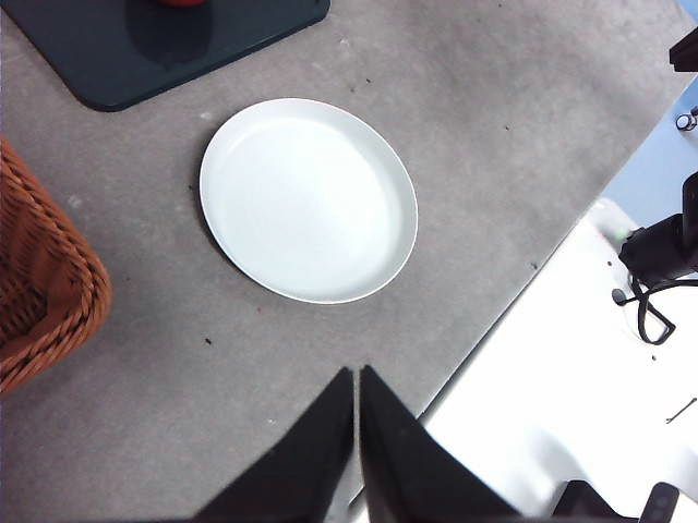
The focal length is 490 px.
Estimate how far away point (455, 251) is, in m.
0.469
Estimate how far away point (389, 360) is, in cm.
40.5
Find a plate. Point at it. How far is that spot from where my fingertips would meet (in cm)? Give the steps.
Where the fingertips would meet: at (361, 380), depth: about 12.3 cm
Plate: at (309, 198), depth: about 42.4 cm
Forward = object depth - fingertip depth = 42.4 - 12.3 = 30.1 cm
Right of the fingertips: about -4.2 cm
Down from the fingertips: about -8.4 cm
Total distance = sqrt(forward^2 + right^2 + down^2) = sqrt(30.1^2 + (-4.2)^2 + (-8.4)^2) = 31.5 cm
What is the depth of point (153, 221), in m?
0.371
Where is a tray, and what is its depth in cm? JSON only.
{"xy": [153, 49], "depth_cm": 41.3}
